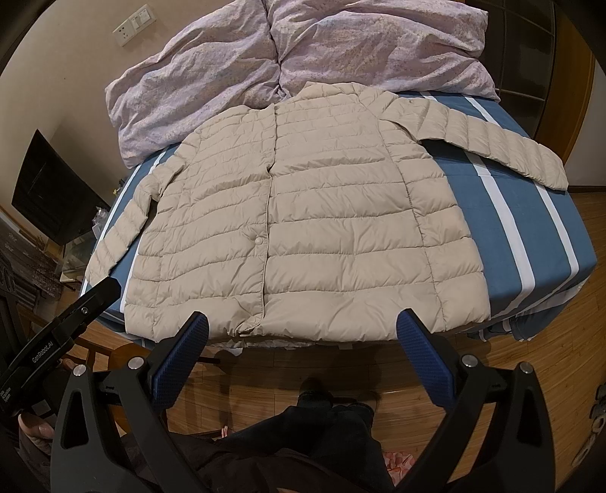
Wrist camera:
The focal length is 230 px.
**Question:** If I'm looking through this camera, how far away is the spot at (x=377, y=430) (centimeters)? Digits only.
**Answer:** 69.5

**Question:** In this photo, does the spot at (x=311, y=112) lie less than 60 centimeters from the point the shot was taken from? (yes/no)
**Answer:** yes

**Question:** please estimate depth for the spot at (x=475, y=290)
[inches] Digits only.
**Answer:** 7.8

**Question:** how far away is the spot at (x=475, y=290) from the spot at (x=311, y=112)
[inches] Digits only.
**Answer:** 17.8

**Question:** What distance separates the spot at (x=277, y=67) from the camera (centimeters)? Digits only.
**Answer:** 49.1

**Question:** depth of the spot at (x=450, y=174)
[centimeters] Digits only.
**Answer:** 30.7

